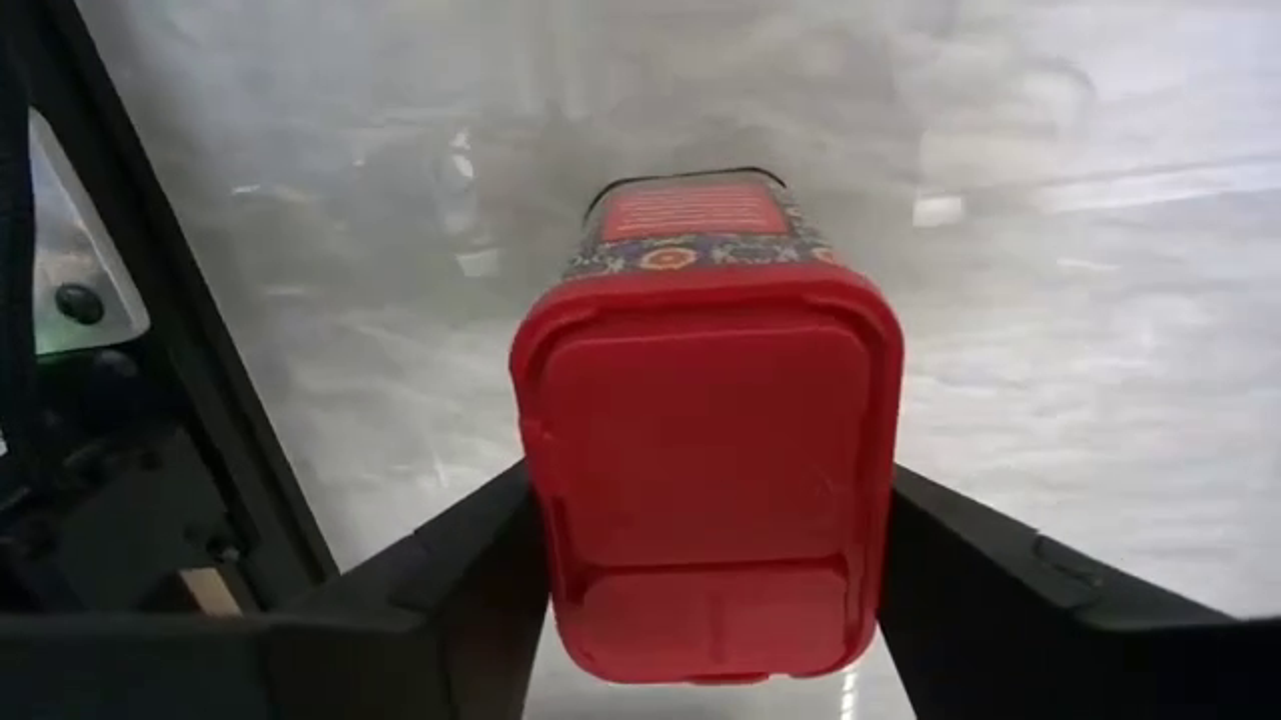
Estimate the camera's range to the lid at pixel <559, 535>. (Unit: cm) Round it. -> 9 centimetres
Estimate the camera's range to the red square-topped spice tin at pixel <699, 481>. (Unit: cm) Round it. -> 8 centimetres
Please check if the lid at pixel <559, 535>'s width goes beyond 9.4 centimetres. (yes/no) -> no
